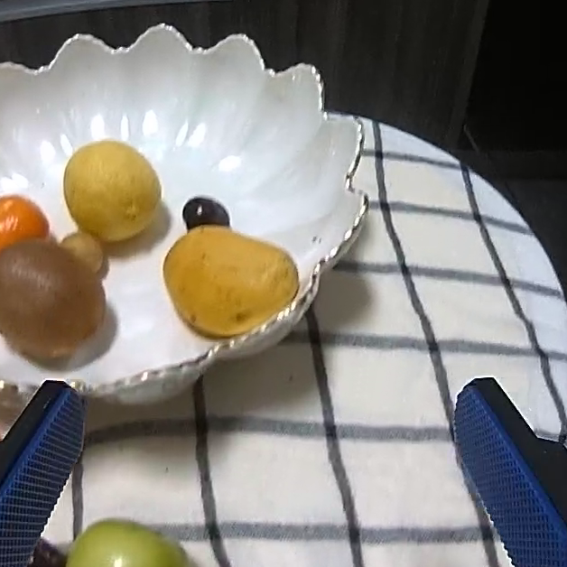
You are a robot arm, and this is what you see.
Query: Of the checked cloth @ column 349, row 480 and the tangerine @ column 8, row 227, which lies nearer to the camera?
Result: the checked cloth
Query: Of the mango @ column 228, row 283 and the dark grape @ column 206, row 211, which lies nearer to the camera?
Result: the mango
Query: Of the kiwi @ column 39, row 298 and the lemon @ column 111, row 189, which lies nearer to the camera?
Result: the kiwi
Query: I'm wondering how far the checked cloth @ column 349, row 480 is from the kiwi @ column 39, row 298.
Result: 16.6 cm
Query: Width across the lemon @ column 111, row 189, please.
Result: 5.4 cm
